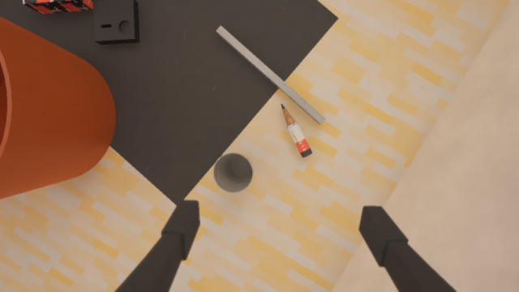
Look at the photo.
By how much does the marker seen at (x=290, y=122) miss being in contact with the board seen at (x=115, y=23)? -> 265 millimetres
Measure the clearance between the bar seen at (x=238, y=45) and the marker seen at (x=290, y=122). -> 16 millimetres
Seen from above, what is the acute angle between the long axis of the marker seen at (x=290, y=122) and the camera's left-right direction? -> 63°
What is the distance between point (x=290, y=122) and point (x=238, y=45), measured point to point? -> 150 millimetres
